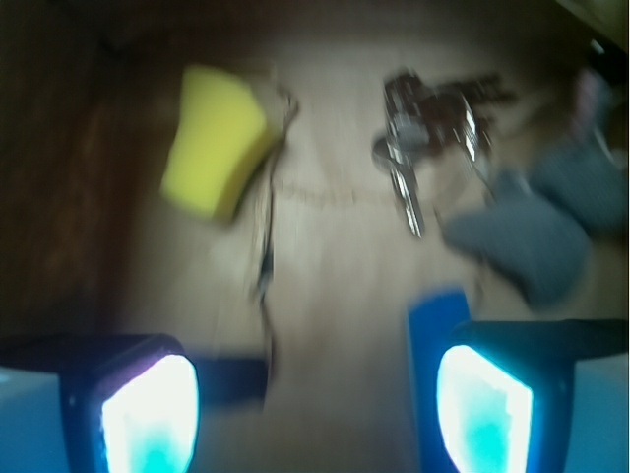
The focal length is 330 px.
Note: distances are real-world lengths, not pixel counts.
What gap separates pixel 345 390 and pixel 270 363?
38mm

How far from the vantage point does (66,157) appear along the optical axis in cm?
14.7

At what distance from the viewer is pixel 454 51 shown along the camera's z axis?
14.8 cm

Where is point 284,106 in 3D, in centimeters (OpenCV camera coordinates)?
(-0.7, -6.5, 15.7)

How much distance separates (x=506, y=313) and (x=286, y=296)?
0.337ft

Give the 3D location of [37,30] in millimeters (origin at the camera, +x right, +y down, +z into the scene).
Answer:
(-101, -82, 111)

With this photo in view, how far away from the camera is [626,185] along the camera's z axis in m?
0.10

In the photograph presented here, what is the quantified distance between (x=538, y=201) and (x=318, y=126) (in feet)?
0.33

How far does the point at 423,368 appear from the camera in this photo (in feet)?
0.42

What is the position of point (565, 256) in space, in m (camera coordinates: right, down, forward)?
(0.098, 0.006, 0.113)

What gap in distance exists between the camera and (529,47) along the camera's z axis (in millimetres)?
142

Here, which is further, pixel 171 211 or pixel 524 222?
pixel 171 211

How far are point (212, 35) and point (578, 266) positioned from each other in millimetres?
191

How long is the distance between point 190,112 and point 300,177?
0.187 feet

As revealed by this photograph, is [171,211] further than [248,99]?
Yes

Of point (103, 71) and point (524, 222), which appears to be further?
point (103, 71)

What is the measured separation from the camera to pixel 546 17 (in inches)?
5.03

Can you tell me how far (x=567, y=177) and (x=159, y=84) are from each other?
7.31 inches

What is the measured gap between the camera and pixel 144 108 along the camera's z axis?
16.4cm

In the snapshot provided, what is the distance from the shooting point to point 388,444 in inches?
5.89

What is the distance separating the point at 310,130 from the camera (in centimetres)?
15.7
